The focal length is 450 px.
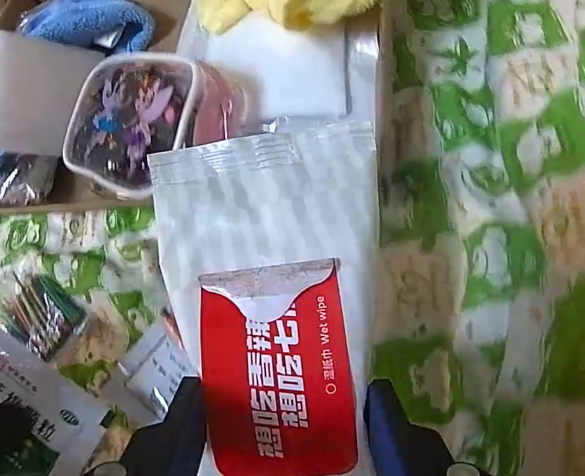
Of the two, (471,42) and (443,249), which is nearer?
(443,249)

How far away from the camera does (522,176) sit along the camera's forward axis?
154 mm

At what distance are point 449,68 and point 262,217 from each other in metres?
0.147

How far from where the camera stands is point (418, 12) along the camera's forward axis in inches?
8.74

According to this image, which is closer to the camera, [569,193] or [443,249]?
[569,193]

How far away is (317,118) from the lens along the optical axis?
201 mm

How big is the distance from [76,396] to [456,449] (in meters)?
0.153

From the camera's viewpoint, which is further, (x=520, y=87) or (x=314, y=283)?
(x=520, y=87)

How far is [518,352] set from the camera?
0.130 metres

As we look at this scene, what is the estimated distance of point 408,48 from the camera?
0.216m

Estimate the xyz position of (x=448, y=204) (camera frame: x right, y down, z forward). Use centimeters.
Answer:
(6.8, -1.5, 18.6)

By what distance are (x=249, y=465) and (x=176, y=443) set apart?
31 mm

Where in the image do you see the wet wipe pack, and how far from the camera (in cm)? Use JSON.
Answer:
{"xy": [278, 335], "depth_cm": 11.4}

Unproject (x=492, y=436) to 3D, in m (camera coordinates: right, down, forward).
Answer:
(0.065, 0.062, 0.122)

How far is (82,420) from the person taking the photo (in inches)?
6.20

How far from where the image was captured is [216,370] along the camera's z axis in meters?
0.114

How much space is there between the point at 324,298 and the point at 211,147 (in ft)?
0.186

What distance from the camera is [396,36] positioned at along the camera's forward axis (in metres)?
0.218

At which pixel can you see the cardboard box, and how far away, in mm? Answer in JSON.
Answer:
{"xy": [382, 75], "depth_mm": 182}
